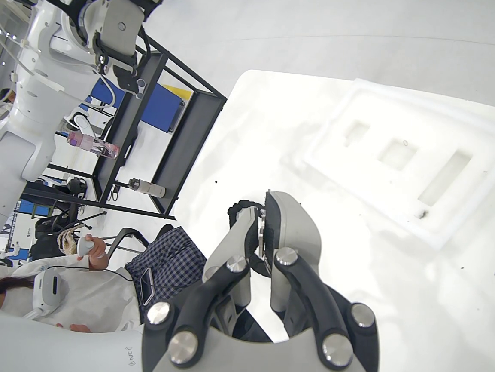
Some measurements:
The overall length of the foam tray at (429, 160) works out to 31 centimetres.
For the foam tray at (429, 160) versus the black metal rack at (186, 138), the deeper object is the black metal rack.
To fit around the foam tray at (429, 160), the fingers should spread 21 centimetres.
